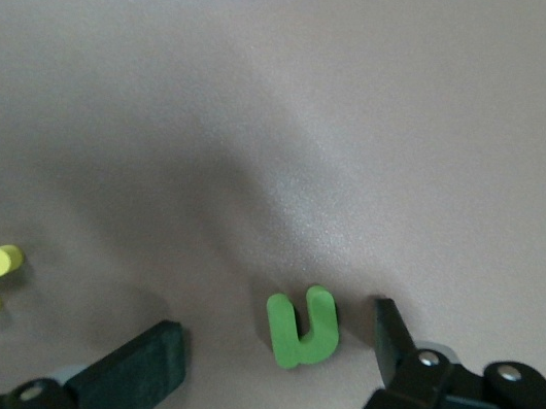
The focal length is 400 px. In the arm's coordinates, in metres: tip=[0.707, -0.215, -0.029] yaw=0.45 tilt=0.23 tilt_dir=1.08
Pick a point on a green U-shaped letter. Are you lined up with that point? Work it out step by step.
Green U-shaped letter: at (294, 351)
Where the gripper would land: (277, 313)
Offset right in the picture: about 0.002 m
Offset up in the picture: about -0.003 m
Picture right, in the arm's axes = (cos(yaw), sin(yaw)) = (cos(0.45), sin(0.45)) = (0.900, 0.435)
Picture up, in the arm's axes = (-sin(yaw), cos(yaw)) = (-0.435, 0.900)
Move = offset right * picture right + offset up * picture up = 0.002 * (0.900, 0.435) + (-0.003) * (-0.435, 0.900) = (0.003, -0.002) m
Target = tip + move = (0.707, -0.215) + (0.003, -0.002) = (0.710, -0.217) m
Distance to move = sqrt(0.003^2 + (-0.002)^2) = 0.004 m
Lined up (within 0.02 m)? 0.004 < 0.02, so yes
